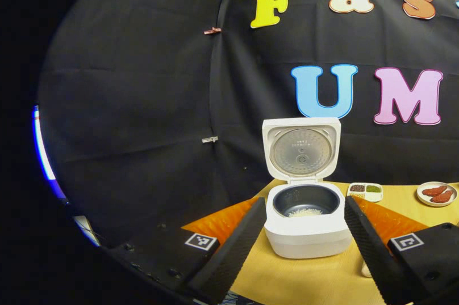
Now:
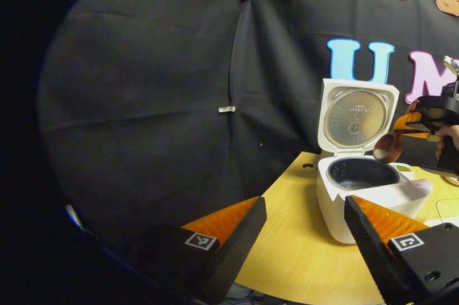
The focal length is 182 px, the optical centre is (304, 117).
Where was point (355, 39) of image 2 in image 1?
[317, 65]
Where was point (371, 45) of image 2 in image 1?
[334, 69]
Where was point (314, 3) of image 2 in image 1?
[276, 30]
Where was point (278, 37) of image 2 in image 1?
[247, 69]
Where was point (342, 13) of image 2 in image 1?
[303, 37]
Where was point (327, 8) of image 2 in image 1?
[289, 34]
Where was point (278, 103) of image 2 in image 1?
[254, 131]
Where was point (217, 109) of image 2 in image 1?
[201, 140]
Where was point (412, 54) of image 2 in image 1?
[377, 72]
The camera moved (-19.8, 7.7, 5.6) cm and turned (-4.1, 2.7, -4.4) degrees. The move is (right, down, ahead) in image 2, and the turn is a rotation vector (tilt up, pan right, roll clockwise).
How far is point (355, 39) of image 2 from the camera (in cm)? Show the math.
In image 1: (317, 65)
Lens distortion: too large to triangulate
Depth by eye ≈ 78.6 cm
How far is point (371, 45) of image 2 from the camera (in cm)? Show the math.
In image 1: (334, 69)
Lens distortion: too large to triangulate
Depth by eye ≈ 77.5 cm
